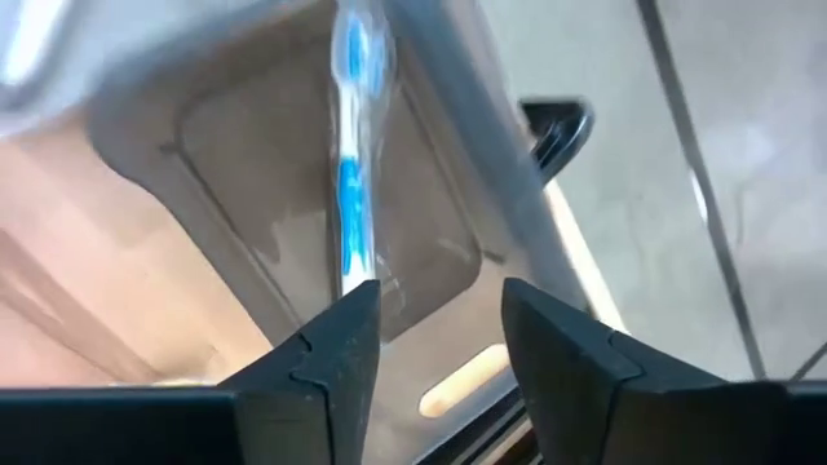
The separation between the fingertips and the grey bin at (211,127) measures 0.161 m.
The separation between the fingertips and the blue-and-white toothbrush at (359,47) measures 0.134 m.
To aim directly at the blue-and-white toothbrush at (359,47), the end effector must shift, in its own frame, up.
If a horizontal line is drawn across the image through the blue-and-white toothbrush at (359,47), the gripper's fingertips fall below it.
